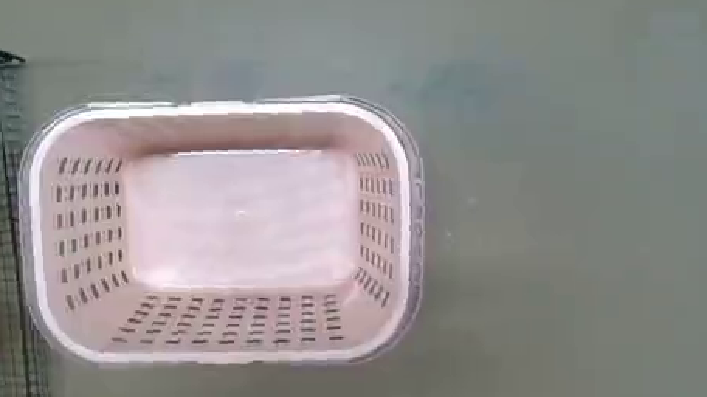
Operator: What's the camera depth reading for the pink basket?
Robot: 508mm
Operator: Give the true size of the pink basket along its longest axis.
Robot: 301mm
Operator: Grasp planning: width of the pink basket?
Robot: 199mm
